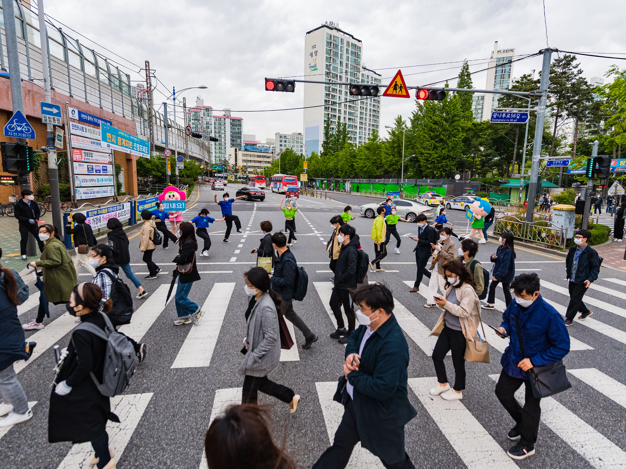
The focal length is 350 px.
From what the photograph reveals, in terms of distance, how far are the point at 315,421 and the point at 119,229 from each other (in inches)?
217

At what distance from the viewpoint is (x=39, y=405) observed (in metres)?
3.90

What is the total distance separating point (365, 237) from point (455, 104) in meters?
38.8

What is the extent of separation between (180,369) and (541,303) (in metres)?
4.29

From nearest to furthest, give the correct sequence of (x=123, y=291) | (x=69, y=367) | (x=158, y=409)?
(x=69, y=367)
(x=158, y=409)
(x=123, y=291)

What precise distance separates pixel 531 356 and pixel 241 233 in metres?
14.4

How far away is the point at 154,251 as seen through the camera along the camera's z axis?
40.9 feet

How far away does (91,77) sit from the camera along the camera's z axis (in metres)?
26.2

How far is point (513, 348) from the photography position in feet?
10.8

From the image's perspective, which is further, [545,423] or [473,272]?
[473,272]

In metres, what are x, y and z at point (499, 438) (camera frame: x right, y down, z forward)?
(1.87, 2.05, 3.48)

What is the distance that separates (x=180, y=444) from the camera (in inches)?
132

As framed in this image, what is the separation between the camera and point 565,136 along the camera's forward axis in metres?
49.4

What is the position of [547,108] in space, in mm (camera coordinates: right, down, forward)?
(29571, -15920, 43512)

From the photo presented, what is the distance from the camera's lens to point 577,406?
4.02m

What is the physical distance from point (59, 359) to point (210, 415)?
1.61 meters

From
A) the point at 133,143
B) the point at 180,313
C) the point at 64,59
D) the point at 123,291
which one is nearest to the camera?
the point at 123,291

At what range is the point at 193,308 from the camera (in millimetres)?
6033

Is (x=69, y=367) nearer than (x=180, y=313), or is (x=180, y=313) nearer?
(x=69, y=367)

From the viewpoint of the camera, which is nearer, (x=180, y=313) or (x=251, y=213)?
(x=180, y=313)

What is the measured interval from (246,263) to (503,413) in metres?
8.09

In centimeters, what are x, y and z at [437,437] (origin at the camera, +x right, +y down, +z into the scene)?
(126, 204, 349)

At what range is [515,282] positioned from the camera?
3.20 meters
